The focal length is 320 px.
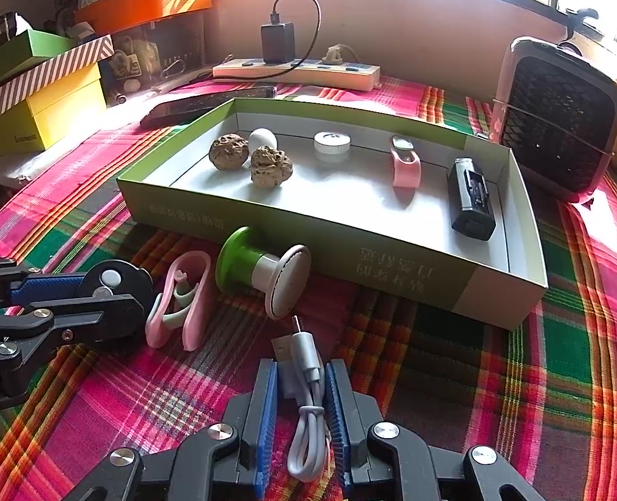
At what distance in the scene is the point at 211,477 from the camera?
0.057 metres

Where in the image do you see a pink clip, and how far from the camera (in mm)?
(183,306), 137 mm

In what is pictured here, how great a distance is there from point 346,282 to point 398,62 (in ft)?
1.656

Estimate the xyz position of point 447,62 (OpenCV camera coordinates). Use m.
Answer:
(0.238, -0.331, 0.451)

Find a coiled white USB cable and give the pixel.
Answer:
(309, 403)

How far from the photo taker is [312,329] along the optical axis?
141 mm

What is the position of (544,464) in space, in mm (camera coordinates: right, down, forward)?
(104, 87, 87)

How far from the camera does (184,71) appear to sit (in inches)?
21.91

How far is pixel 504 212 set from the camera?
199mm

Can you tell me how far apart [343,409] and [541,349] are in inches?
4.68

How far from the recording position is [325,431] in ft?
0.319

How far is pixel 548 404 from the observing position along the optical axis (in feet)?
0.350

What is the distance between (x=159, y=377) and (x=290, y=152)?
194 millimetres

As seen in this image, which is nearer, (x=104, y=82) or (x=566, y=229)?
(x=566, y=229)

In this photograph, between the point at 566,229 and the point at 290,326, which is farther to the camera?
the point at 566,229

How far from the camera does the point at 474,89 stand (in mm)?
457

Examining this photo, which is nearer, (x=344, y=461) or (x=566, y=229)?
(x=344, y=461)

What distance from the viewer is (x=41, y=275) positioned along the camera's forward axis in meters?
0.115

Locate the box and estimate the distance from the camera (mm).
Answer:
(406,262), 134 mm

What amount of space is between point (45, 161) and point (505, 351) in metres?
0.515
